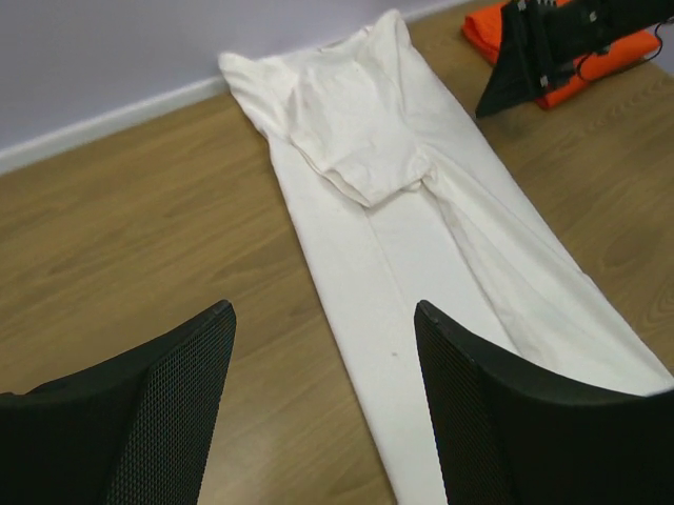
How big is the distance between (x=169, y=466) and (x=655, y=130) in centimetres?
71.4

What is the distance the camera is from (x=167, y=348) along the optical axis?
9.8 cm

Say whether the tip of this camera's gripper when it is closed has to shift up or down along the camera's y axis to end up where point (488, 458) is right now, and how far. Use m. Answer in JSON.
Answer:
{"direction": "down", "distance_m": 0.019}

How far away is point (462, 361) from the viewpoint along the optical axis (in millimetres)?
93

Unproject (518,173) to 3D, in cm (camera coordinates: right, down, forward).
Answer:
(22.3, -10.5, 51.1)

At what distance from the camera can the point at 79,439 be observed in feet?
0.206

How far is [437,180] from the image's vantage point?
0.487m

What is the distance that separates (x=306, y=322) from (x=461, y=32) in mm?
529

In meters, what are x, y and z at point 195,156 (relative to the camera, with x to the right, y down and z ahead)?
(-0.168, -0.118, 0.479)

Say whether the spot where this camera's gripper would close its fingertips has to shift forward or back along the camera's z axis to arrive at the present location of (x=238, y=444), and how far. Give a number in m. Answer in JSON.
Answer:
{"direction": "forward", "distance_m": 0.193}

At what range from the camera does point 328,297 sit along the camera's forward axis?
1.338 ft

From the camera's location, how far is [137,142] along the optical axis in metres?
0.481

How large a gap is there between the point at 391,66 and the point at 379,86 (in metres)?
0.033

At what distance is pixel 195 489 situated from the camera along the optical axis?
11.0cm

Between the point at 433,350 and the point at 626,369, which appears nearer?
the point at 433,350

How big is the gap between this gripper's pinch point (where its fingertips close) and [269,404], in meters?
0.242

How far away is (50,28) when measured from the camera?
0.402 meters

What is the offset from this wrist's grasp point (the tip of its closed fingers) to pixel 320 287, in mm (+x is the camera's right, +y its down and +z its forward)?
(-13, 11, 263)

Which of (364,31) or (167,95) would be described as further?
(364,31)

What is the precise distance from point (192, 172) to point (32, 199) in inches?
6.56

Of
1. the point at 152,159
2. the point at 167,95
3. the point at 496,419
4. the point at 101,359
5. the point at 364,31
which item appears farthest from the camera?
the point at 364,31

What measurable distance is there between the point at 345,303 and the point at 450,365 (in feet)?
0.998

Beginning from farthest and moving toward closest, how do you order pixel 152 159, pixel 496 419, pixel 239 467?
pixel 152 159
pixel 239 467
pixel 496 419

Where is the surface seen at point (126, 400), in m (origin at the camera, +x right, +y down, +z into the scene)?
(-0.040, 0.027, 0.076)

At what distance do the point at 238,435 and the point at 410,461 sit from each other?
14.6 cm

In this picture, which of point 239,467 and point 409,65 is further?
point 409,65

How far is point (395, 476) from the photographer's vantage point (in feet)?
1.114
